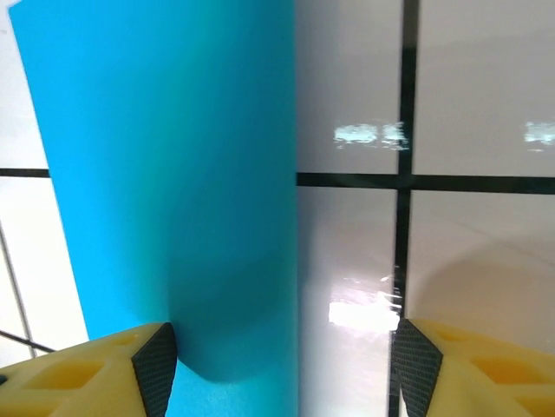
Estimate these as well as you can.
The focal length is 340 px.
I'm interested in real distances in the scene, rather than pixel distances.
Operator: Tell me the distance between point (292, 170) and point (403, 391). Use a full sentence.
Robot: The 3D distance between point (292, 170) and point (403, 391) comes to 0.064 metres.
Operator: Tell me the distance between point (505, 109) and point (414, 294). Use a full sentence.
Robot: The 3D distance between point (505, 109) and point (414, 294) comes to 0.052 metres.
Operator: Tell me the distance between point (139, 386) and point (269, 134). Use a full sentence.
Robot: The 3D distance between point (139, 386) and point (269, 134) comes to 0.062 metres.
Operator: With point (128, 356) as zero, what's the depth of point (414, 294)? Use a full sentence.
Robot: Point (414, 294) is more remote from the camera than point (128, 356) by 0.025 metres.
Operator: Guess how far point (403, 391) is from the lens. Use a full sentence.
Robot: Measured from the camera, point (403, 391) is 0.088 metres away.
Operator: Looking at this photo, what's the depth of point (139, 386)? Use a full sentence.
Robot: Relative to the camera, point (139, 386) sits at a depth of 0.072 metres.
